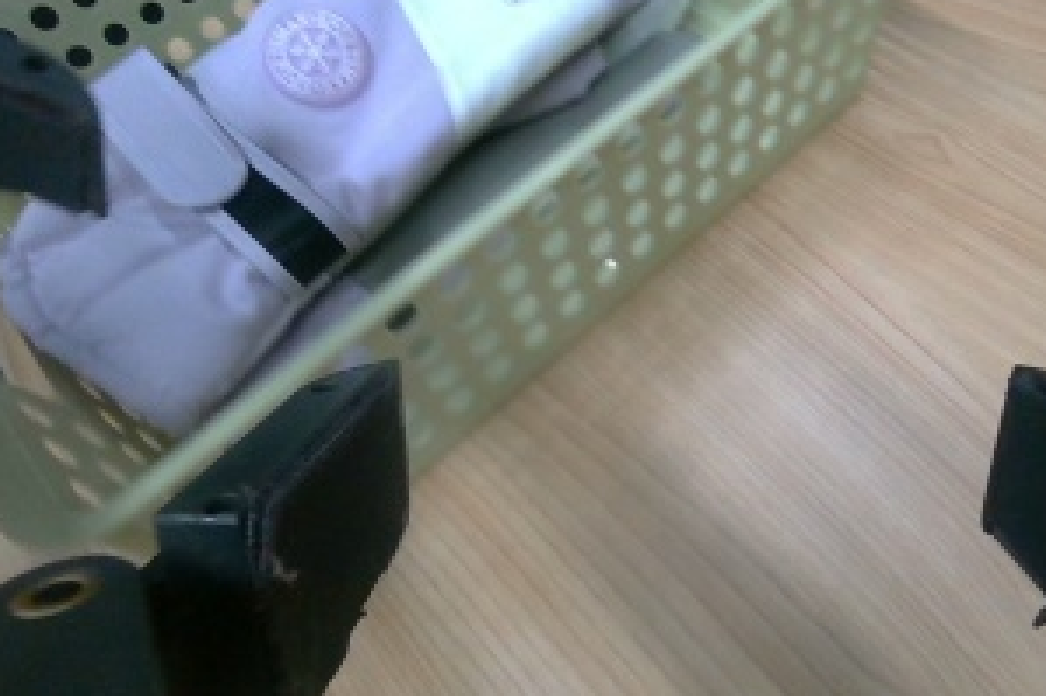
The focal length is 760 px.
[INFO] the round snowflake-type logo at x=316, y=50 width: 30 millimetres
